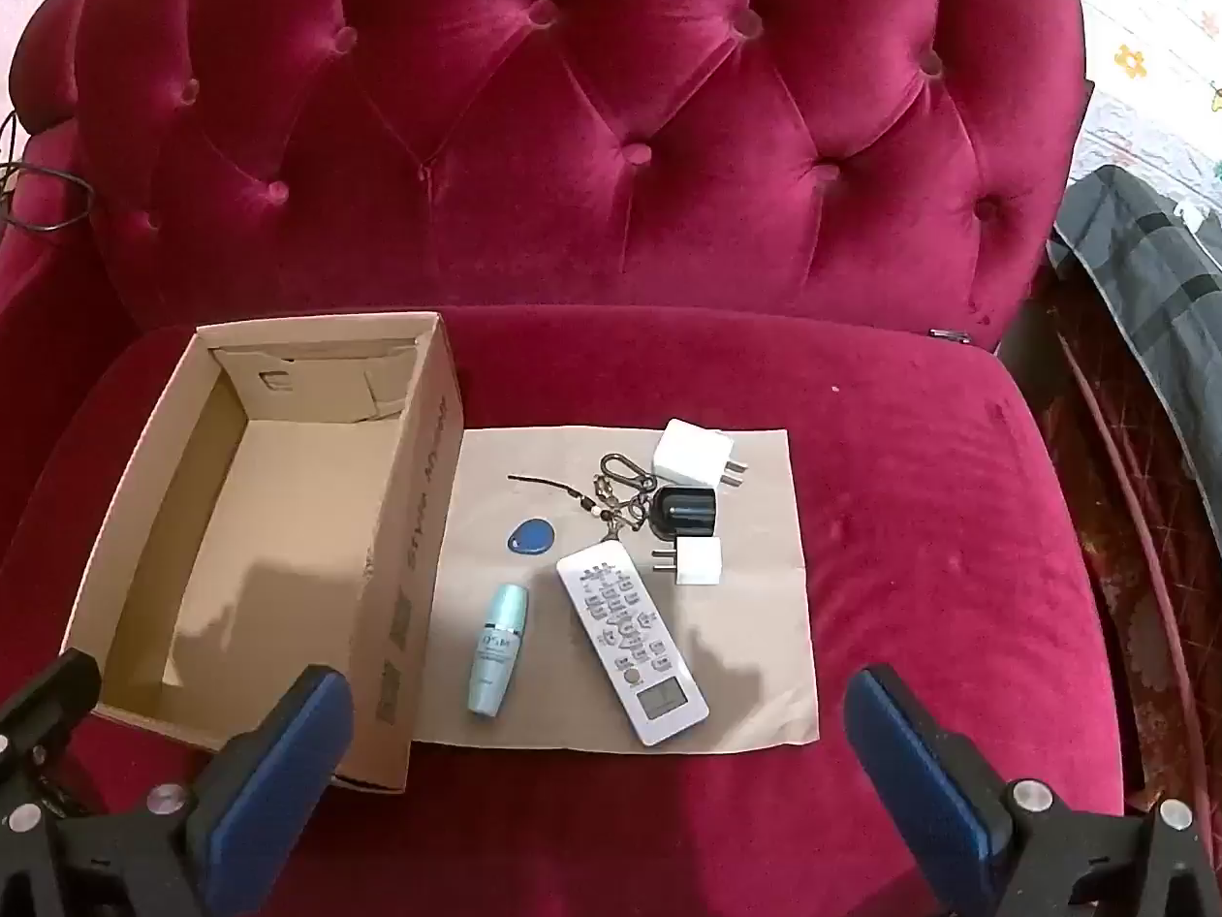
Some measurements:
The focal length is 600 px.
1. Shifting the black adapter which way, right or left in the camera view, would widen the horizontal gap between it and the light-blue bottle at (498,648)?
right
2. Does the empty open cardboard box at (401,600) come after or before the image centre in a right-to-left scan?
after
3. Reading the image from its left edge, does the black adapter come later than the light-blue bottle at (498,648)?
yes
